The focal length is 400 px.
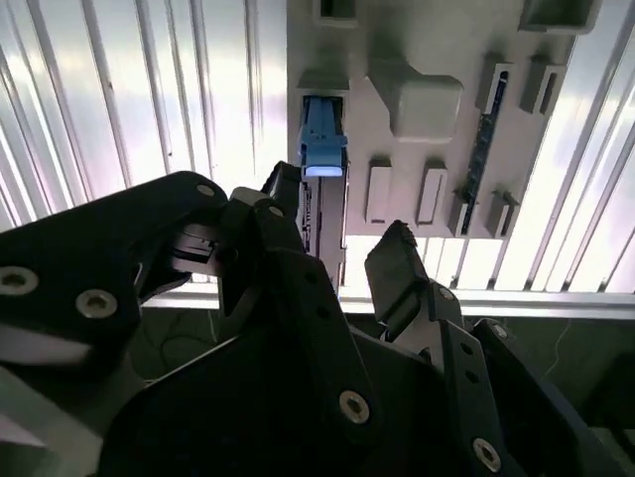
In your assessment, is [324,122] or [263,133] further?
[263,133]

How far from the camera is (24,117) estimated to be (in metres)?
0.33

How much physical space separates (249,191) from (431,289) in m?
0.06

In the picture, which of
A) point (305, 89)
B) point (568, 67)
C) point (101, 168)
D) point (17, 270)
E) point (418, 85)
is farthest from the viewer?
point (101, 168)

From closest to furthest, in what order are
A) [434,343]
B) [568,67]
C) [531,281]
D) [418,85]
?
1. [434,343]
2. [418,85]
3. [568,67]
4. [531,281]

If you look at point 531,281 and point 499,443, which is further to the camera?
point 531,281

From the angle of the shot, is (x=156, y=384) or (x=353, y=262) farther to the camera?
(x=353, y=262)

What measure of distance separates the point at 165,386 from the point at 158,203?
0.145 feet

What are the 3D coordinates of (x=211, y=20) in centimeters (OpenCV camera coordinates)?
(-7.7, -16.0, 29.0)

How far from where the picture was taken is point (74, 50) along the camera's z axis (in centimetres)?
30.1

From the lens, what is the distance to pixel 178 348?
1.61 m

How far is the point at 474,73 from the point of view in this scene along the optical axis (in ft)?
0.98

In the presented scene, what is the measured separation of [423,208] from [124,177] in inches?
10.69

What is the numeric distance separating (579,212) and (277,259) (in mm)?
383

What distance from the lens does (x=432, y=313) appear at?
0.354ft

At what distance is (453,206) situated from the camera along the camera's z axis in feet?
1.15

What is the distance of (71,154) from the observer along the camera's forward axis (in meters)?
0.35

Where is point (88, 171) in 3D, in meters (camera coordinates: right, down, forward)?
(-0.206, -0.059, 0.354)

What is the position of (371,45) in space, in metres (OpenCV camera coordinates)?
(0.042, -0.142, 0.291)

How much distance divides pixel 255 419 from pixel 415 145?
30.0 centimetres

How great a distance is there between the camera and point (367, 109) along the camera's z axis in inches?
12.36

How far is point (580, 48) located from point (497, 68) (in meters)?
0.08

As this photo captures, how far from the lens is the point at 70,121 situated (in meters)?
0.33
